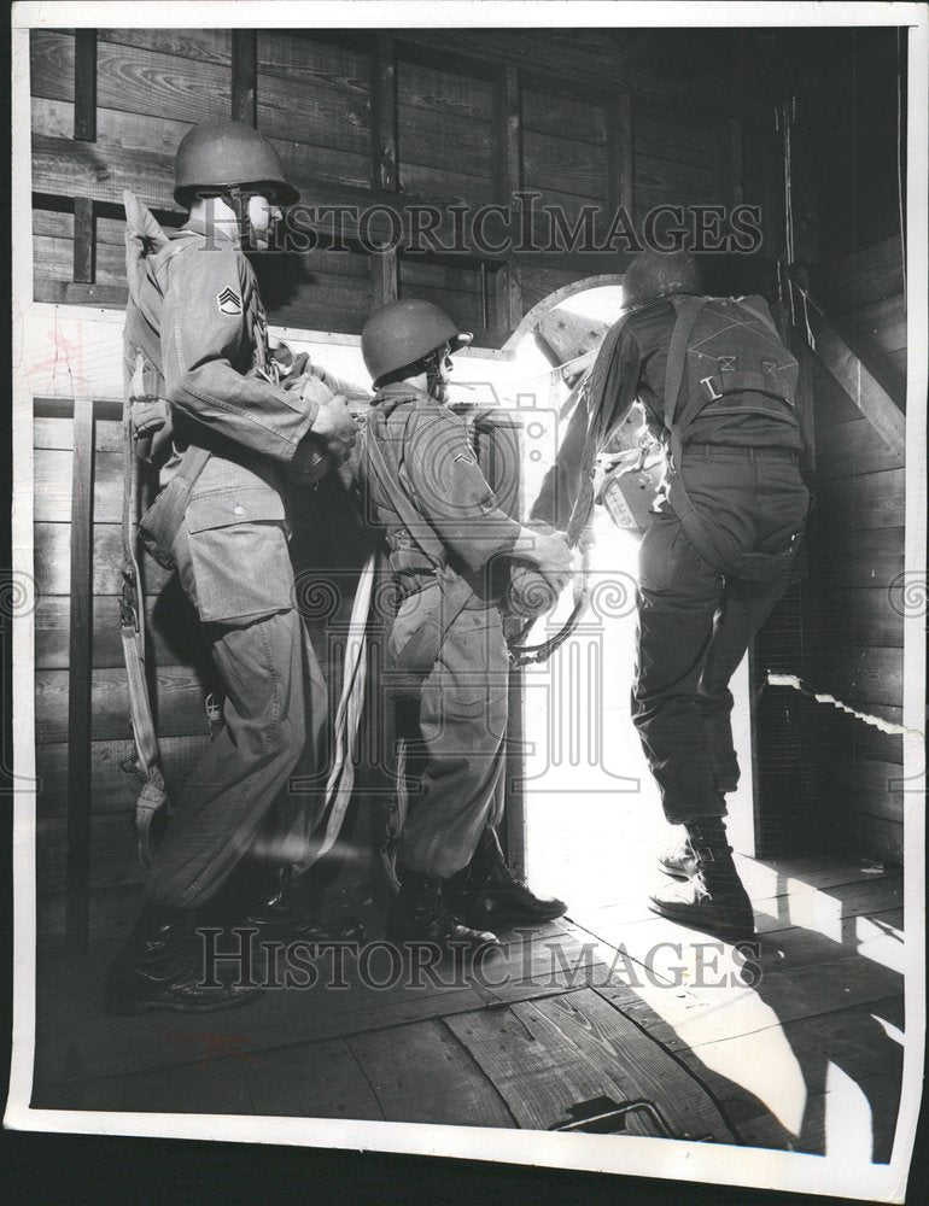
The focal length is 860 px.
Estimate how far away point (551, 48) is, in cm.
195.2
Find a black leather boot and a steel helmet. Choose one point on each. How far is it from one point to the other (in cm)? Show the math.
Black leather boot: at (167, 970), depth ≈ 187.1 cm
Steel helmet: at (227, 162), depth ≈ 187.1 cm
Offset across the image ≈ 176.8 cm
Depth offset = 187.1 − 187.1 = 0.0 cm
Total distance = √(offset across the image² + depth offset²) = √(176.8² + 0.0²) = 176.8 cm
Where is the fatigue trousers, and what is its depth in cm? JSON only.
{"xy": [244, 757], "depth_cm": 188.6}
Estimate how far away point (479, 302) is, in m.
2.006
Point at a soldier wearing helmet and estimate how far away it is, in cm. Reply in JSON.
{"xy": [227, 549], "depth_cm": 187.5}
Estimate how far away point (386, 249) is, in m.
1.964
